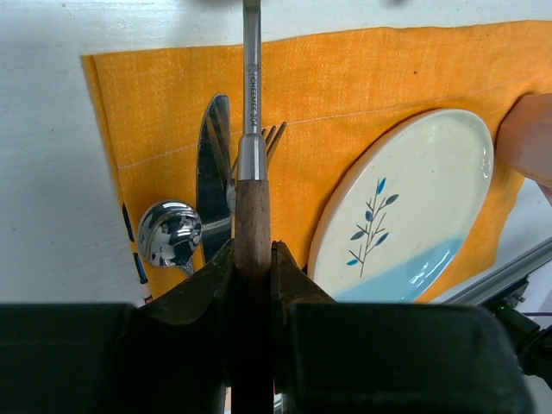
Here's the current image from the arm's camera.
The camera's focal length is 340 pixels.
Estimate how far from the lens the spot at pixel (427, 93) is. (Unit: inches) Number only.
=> 8.8
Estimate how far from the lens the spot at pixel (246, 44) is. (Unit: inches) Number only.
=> 4.6
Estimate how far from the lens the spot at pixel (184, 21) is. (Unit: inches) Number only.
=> 5.5
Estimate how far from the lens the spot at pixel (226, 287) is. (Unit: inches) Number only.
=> 3.5
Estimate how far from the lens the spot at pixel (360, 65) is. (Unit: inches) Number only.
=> 7.4
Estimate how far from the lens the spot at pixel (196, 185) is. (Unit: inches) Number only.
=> 6.9
